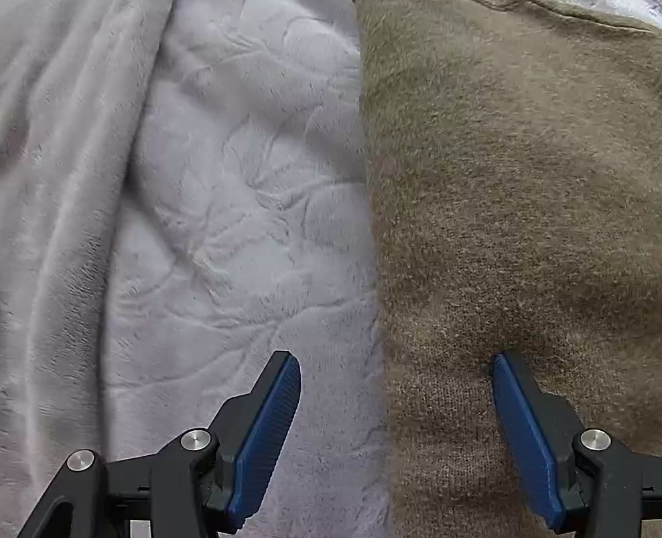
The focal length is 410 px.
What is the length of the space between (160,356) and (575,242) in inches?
6.06

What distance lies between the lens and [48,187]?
164 mm

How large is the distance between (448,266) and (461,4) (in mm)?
116

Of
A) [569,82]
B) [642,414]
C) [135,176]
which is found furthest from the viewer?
[135,176]

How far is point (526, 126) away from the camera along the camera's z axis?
4.57 inches

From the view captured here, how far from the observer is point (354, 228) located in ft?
0.524

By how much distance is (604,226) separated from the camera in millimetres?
108

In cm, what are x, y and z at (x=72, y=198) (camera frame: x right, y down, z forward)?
(-11.6, -2.9, 15.4)

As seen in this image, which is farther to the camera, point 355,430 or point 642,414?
point 355,430

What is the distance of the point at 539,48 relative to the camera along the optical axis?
13.7cm

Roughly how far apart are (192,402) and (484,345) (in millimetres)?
110

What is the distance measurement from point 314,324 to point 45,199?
0.145 m

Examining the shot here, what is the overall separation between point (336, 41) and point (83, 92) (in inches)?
5.24

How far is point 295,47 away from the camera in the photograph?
17.8 cm

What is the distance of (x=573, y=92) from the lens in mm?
127

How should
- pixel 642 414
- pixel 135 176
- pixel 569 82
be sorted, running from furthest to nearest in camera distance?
pixel 135 176
pixel 569 82
pixel 642 414

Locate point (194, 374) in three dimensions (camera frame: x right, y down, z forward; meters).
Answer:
(-0.054, 0.041, 0.151)

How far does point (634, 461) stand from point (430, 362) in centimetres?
6.2

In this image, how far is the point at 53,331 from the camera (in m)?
0.141

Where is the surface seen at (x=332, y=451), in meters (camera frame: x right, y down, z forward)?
(-0.001, 0.067, 0.141)

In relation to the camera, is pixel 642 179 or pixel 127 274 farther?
pixel 127 274

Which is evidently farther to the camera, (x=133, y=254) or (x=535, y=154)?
(x=133, y=254)

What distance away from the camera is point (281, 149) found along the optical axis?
16.9 cm
